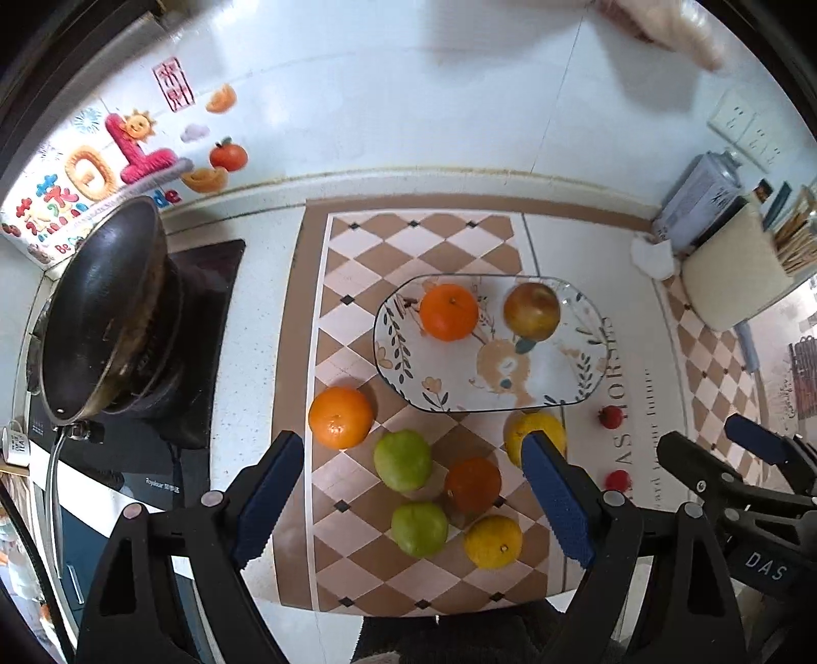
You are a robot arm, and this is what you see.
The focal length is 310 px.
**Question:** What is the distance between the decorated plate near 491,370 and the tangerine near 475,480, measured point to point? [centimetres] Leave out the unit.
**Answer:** 12.6

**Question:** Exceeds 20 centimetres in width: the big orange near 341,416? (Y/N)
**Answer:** N

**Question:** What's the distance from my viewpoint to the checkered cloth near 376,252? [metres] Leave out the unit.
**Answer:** 0.400

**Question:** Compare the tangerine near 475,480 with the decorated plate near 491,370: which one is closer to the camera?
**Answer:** tangerine

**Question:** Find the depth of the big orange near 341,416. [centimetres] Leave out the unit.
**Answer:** 28.2

